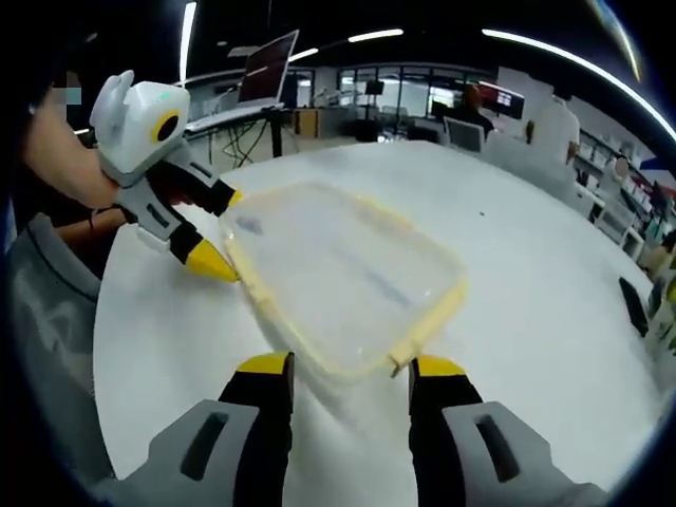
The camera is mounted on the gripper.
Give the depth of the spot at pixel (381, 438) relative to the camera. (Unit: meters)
0.104 m
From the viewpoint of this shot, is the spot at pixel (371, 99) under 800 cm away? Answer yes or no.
yes
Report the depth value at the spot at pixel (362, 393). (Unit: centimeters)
12.9 cm
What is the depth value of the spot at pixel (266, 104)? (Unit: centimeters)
49.9 cm
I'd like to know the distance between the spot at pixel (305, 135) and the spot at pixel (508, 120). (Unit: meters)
3.961 m
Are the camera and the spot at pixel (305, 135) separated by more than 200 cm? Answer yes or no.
yes
